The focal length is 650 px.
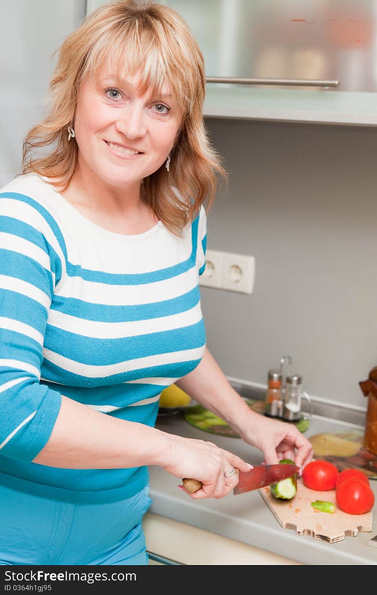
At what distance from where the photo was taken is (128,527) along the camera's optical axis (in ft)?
3.68

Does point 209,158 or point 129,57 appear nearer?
point 129,57

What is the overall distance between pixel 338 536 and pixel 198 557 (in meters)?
0.26

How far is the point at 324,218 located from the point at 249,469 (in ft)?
2.24

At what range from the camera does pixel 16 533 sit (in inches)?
38.5

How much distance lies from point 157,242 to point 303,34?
1.54 feet

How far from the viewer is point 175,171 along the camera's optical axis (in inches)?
46.3

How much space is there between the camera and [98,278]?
964 mm

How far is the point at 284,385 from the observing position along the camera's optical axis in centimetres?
159

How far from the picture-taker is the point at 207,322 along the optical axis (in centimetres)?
174

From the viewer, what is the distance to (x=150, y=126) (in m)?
0.98

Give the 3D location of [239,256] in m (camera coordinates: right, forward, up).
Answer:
(0.13, 1.64, 0.10)

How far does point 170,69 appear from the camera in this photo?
0.95m

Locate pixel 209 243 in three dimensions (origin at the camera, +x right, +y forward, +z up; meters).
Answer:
(0.05, 1.69, 0.14)

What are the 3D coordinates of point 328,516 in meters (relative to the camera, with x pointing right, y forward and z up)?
(0.24, 1.12, -0.38)

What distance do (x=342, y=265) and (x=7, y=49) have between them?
2.78 feet

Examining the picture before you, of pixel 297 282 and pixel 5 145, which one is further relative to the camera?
pixel 297 282

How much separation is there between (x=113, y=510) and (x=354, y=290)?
762 mm

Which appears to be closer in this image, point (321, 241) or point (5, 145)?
point (5, 145)

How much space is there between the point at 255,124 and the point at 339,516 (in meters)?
0.91

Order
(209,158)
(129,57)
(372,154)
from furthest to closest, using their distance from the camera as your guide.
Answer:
(372,154), (209,158), (129,57)

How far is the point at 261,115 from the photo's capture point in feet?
3.94

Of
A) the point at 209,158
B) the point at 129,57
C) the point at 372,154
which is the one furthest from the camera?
the point at 372,154
